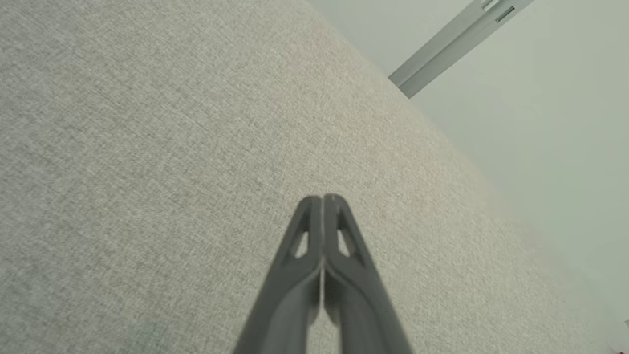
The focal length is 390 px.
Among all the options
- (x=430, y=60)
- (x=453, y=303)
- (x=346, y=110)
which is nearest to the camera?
(x=453, y=303)

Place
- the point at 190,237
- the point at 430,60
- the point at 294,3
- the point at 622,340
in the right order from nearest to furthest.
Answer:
the point at 190,237 → the point at 294,3 → the point at 622,340 → the point at 430,60

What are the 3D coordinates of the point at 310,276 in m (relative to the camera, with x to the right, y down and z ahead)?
(-0.001, 0.020, 0.077)

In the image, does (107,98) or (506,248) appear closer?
(107,98)

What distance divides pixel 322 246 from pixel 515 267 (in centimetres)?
35.6

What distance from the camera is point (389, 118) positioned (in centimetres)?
36.6

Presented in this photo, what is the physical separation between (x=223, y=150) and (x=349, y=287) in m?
0.15

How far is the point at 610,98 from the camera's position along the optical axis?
744mm

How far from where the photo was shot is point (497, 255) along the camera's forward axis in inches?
14.11

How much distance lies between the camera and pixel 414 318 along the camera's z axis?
23.4 cm

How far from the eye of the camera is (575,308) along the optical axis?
1.439 ft

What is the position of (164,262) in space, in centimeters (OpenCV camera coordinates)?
(-6.1, 3.5, 15.6)

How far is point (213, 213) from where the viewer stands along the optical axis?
181 mm

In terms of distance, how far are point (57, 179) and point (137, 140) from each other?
39 millimetres

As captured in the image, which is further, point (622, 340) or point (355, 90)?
point (622, 340)

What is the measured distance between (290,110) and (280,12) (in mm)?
125

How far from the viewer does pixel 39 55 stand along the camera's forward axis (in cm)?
16.6

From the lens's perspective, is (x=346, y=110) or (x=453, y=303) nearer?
(x=453, y=303)

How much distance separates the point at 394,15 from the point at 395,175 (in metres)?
0.51

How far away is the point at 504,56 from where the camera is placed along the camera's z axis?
2.418ft

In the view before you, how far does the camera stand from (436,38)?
0.73 meters

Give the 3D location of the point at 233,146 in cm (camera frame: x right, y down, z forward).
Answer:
(-4.4, -1.7, 21.0)

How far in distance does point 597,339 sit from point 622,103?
53.0 cm
